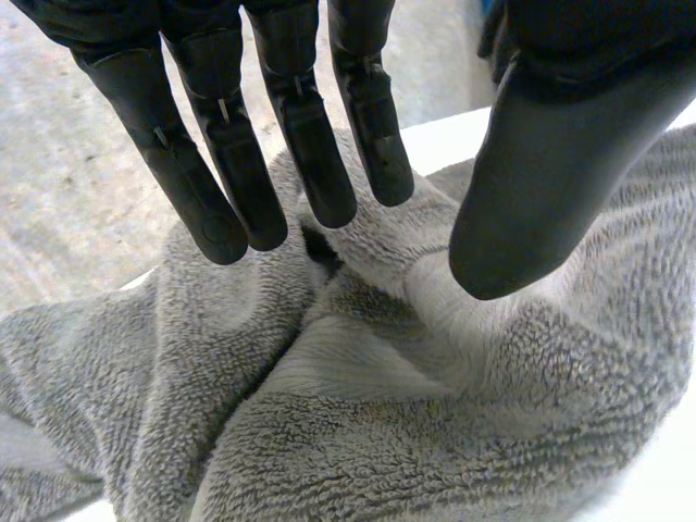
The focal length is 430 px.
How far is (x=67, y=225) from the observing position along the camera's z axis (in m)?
0.54

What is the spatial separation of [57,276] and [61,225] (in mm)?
65

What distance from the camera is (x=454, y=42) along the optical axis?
121.2cm

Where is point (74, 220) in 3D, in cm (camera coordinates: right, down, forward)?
(-35.5, -5.8, 54.8)

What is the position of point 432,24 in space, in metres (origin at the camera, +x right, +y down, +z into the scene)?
(0.225, -0.651, 1.147)

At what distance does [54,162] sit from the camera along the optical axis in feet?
1.75

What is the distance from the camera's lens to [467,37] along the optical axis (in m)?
1.24

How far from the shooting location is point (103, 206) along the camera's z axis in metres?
0.57

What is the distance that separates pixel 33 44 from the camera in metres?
0.52

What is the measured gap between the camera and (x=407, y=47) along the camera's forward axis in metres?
1.08

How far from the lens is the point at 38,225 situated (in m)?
0.52

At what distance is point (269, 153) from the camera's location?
0.74 metres

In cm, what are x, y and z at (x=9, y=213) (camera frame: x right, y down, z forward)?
(-40.4, -6.1, 50.3)
